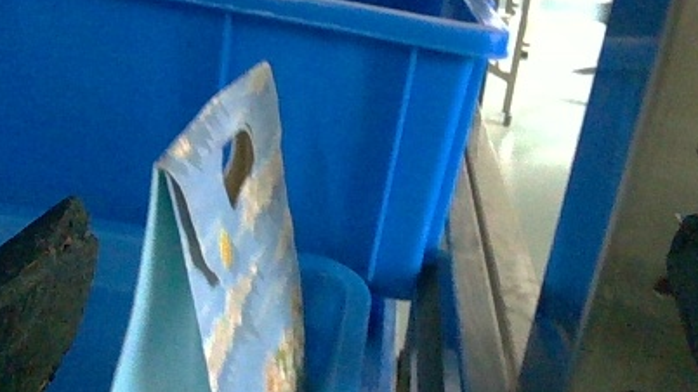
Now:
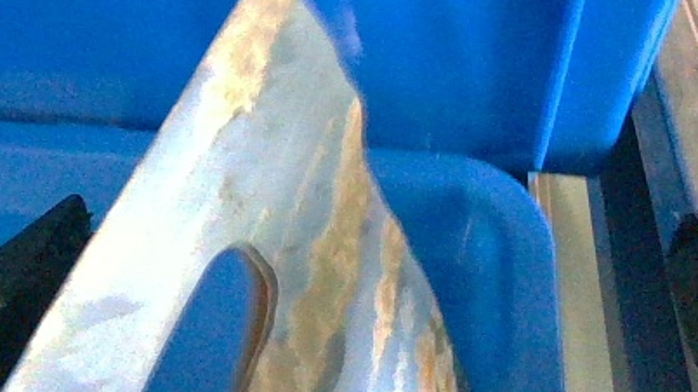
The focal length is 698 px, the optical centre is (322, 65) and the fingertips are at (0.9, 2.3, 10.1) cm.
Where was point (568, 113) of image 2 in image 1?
[387, 239]
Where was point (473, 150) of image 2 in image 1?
[330, 260]
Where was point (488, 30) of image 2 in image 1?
[346, 177]
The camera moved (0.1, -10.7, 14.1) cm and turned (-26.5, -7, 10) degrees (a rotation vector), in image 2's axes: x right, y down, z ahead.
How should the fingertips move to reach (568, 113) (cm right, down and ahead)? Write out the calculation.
In image 1: (387, 239)
Lens distortion: small
Corrected for the turn = (387, 239) rotated by (26.5, 7, -10) degrees = (476, -111)
Parallax in y = -111 − 113 = -224 px
Pixels from centre = -111 − 65 = -176 px
Depth = (focal length × move down − pixels from centre × move ahead) ÷ parallax = (698 × (-10.7) − (-176) × 14.1) ÷ (-224) = (-7468.6 − (-2481.6)) ÷ (-224) = -4987 ÷ (-224) = 22.3 cm
Right of the camera = (x − centre x) × depth ÷ focal length = (568 − 322) × 22.3 ÷ 698 = 7.9 cm
Down from the camera = (y − centre y) × depth ÷ focal length = (113 − 65) × 22.3 ÷ 698 = 1.5 cm
From the fingertips = (right, down, depth) − fingertips = (7.9, 1.5, 22.3) − (0.9, 2.3, 10.1) = (7.0, -0.8, 12.2) cm
Between the fingers? no
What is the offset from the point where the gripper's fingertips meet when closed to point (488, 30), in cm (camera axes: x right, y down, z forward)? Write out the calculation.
In image 1: (346, 177)
Lens distortion: small
Corrected for the turn = (346, 177) rotated by (26.5, 7, -10) degrees = (426, -167)
Parallax in y = -167 − 30 = -197 px
Pixels from centre = -167 − 65 = -232 px
Depth = (focal length × move down − pixels from centre × move ahead) ÷ parallax = (698 × (-10.7) − (-232) × 14.1) ÷ (-197) = (-7468.6 − (-3271.2)) ÷ (-197) = -4197.4 ÷ (-197) = 21.3 cm
Right of the camera = (x − centre x) × depth ÷ focal length = (488 − 322) × 21.3 ÷ 698 = 5.1 cm
Down from the camera = (y − centre y) × depth ÷ focal length = (30 − 65) × 21.3 ÷ 698 = -1.1 cm
From the fingertips = (right, down, depth) − fingertips = (5.1, -1.1, 21.3) − (0.9, 2.3, 10.1) = (4.2, -3.4, 11.2) cm
Between the fingers? no
